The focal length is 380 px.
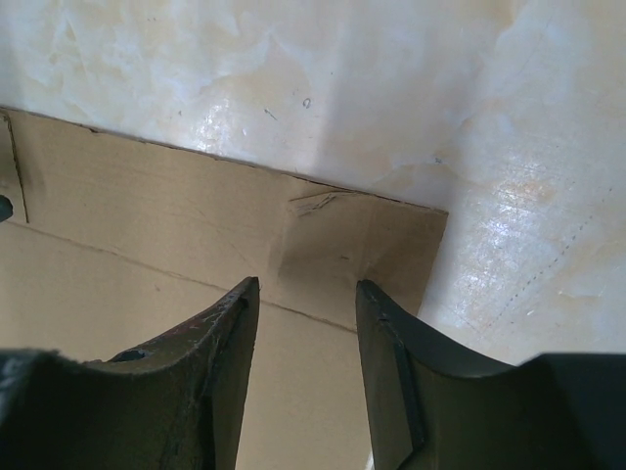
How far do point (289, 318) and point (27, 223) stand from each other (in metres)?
0.14

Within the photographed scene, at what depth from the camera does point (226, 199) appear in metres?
0.16

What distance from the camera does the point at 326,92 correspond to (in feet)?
0.43

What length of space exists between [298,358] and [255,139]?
0.10 meters

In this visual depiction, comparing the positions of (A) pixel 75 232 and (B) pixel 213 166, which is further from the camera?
(A) pixel 75 232

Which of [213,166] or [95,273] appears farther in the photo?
[95,273]

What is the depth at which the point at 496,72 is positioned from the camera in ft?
0.38

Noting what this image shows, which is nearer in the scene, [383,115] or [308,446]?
[383,115]

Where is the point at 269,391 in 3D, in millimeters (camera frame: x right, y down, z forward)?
(-22, 76, 190)

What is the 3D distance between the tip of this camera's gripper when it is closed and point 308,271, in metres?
0.01

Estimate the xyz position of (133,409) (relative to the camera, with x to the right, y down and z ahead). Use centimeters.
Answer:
(-2.4, 2.2, 5.0)

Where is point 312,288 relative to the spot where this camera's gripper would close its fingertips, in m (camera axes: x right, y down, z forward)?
(0.004, 0.001, 0.012)

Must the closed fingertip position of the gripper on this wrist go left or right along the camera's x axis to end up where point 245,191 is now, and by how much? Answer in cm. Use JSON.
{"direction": "left", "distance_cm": 2.3}

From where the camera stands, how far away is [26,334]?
23.1 centimetres

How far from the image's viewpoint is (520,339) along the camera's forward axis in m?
0.14

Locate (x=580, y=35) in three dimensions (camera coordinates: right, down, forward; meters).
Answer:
(0.075, -0.056, 0.106)

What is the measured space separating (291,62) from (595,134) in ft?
0.32

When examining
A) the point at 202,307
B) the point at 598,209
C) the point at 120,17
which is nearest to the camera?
the point at 598,209

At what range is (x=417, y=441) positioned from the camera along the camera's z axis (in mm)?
67

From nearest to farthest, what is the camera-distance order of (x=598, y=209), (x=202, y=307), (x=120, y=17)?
(x=598, y=209), (x=120, y=17), (x=202, y=307)

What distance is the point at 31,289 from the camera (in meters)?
0.21

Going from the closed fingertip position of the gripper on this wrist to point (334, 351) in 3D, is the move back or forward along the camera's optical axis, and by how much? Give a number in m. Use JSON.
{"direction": "forward", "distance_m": 0.021}

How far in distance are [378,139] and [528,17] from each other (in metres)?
0.05

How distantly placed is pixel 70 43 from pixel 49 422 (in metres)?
0.17

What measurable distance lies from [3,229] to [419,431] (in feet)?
0.76

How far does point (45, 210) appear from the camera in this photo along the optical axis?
18.8 cm

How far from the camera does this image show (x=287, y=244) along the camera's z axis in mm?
156
